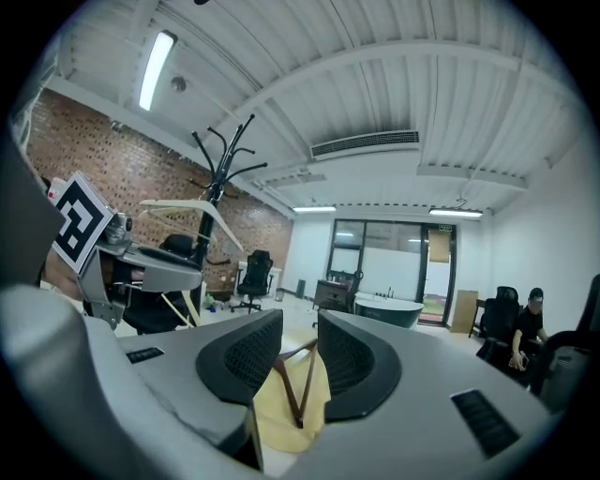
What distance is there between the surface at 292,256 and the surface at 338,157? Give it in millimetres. Around 4090 mm, point to point.
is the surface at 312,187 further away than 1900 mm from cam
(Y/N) Y
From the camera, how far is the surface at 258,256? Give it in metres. Maybe 3.362 m.
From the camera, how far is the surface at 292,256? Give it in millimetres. 5629 mm or so.
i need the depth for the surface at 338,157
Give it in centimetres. It's roughly 216.5 cm from the lens.
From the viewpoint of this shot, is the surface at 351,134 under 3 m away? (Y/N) Y
